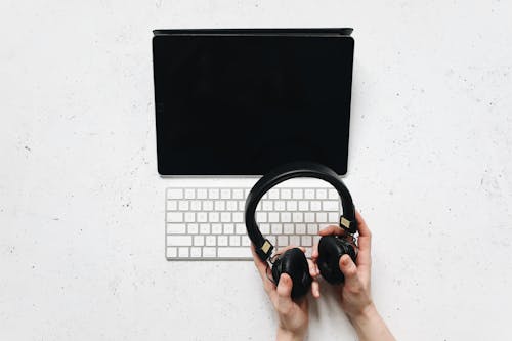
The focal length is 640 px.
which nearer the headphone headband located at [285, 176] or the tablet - the headphone headband
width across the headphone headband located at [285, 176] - 13.5 centimeters
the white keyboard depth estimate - 99.1 centimeters
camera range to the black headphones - 92.8 centimeters
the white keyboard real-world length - 27.0 centimeters
